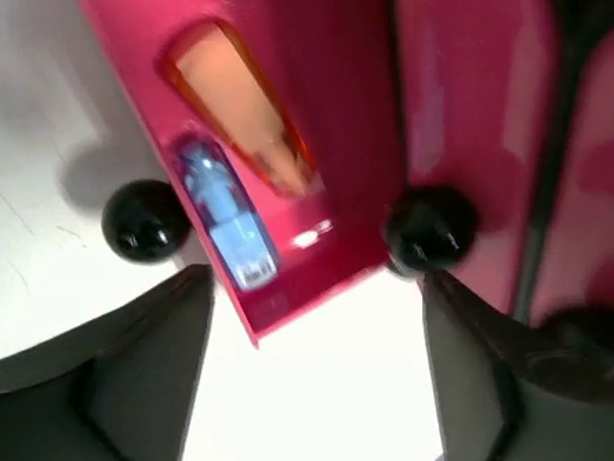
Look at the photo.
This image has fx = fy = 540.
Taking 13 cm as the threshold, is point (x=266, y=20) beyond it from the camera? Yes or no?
yes
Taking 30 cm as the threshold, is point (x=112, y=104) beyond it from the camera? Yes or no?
no
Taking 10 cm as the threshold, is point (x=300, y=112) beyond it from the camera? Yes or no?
yes
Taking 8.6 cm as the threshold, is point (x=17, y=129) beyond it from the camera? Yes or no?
yes
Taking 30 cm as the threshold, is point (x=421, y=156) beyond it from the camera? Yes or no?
no
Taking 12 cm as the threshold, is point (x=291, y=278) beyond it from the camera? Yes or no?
yes
